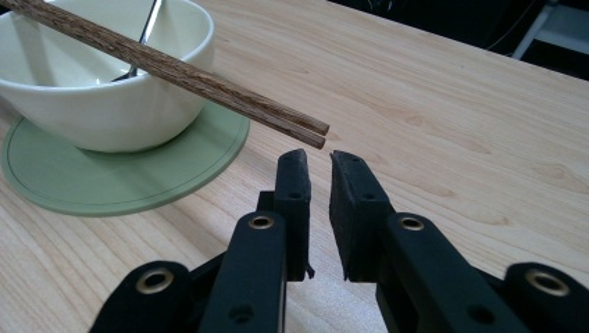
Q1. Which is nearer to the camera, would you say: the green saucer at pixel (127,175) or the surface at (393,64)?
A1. The green saucer at pixel (127,175)

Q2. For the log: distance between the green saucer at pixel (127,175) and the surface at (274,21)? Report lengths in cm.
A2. 25.7 centimeters

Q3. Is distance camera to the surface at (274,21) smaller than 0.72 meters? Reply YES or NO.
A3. YES

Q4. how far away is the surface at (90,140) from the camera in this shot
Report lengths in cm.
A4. 15.9 centimeters

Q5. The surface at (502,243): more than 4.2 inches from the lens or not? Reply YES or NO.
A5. YES

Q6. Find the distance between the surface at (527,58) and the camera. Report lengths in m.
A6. 1.399 meters

